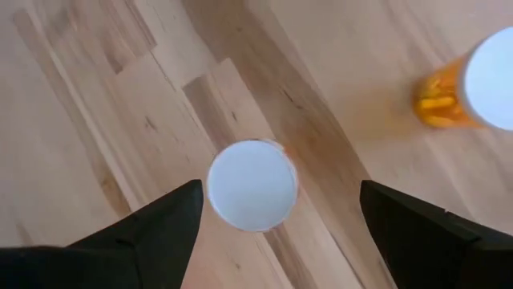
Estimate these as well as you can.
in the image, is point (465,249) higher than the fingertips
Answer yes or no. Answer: no
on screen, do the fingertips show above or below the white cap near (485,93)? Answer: below
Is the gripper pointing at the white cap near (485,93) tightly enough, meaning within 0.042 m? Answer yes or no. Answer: no
